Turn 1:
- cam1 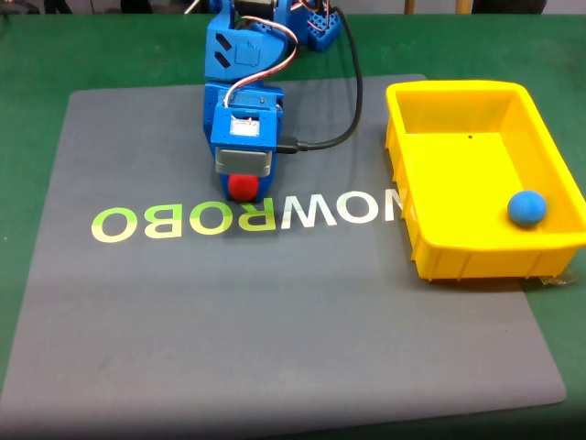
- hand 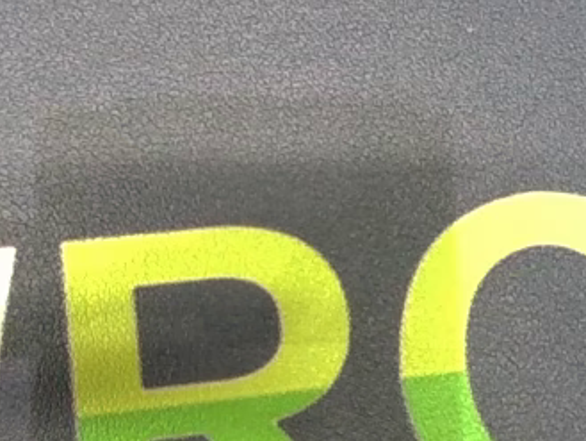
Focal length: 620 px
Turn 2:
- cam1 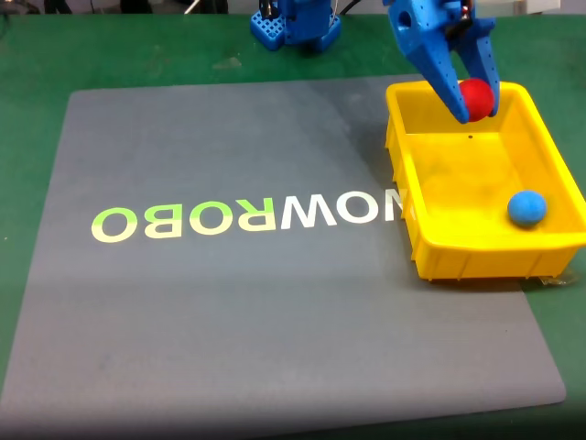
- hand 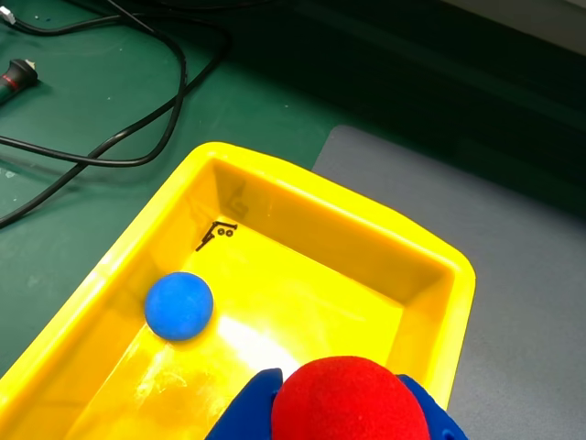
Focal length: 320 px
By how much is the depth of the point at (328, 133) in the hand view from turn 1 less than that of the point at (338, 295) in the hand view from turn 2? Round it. 3 in
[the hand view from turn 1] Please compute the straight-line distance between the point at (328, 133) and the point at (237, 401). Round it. 2 in
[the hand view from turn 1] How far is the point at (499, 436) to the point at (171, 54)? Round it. 4 in
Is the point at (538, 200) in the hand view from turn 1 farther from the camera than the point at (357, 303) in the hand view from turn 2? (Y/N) N
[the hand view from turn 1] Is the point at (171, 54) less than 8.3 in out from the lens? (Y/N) Y
